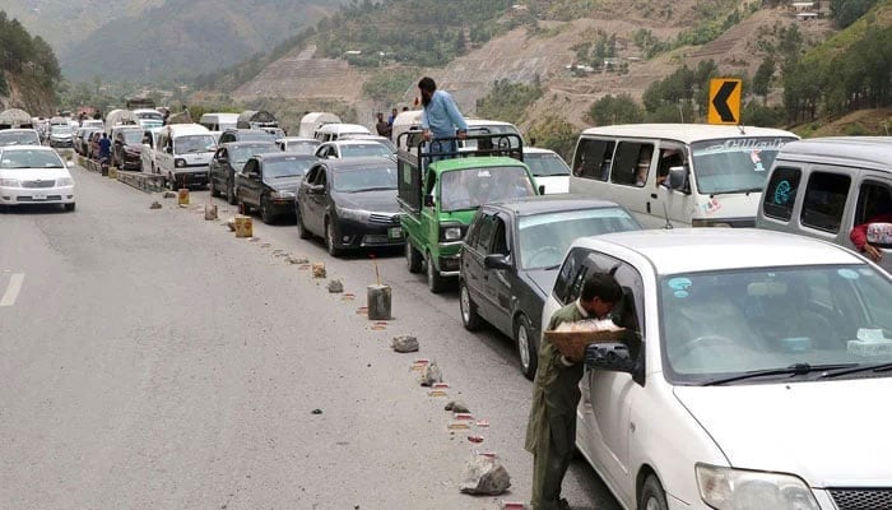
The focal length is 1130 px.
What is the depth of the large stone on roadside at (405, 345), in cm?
1138.3
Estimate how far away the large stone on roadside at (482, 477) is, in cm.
692.2
